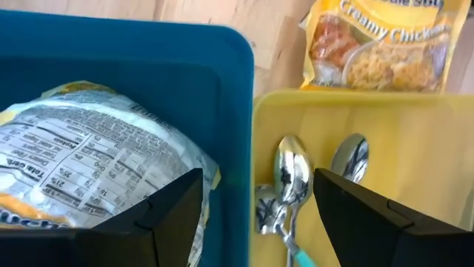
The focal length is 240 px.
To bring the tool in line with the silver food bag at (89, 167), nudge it left.
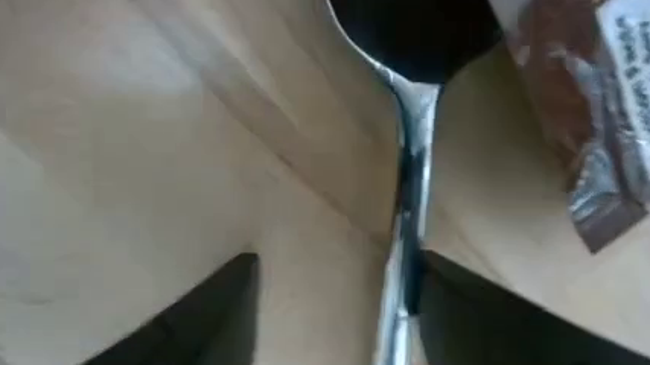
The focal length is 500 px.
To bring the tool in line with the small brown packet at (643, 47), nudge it right.
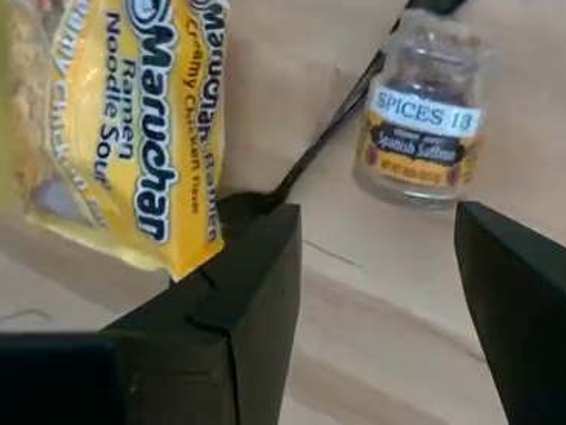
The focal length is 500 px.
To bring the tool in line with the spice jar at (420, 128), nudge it right.
